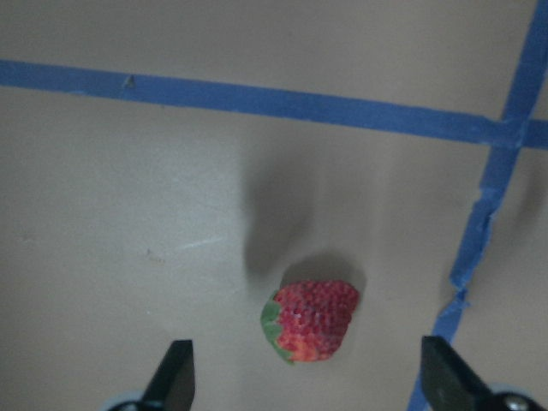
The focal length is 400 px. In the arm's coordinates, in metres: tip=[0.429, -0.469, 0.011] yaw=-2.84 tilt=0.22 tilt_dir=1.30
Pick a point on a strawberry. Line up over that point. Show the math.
Strawberry: at (306, 316)
Where the gripper would land: (305, 350)
Gap right in the image ≈ 0.001 m
Gap up in the image ≈ 0.021 m
Image right, in the arm's axes = (cos(yaw), sin(yaw)) = (cos(-2.84), sin(-2.84)) = (-0.955, -0.297)
Image up, in the arm's axes = (-sin(yaw), cos(yaw)) = (0.297, -0.955)
Move = gap right · image right + gap up · image up = 0.001 · (-0.955, -0.297) + 0.021 · (0.297, -0.955) = (0.005, -0.020) m
New position = tip + move = (0.429, -0.469) + (0.005, -0.020) = (0.434, -0.489) m
Distance to move = √(0.005² + (-0.020)²) = 0.021 m
Lined up to begin with (within 0.02 m)? 0.021 ≥ 0.02, so no
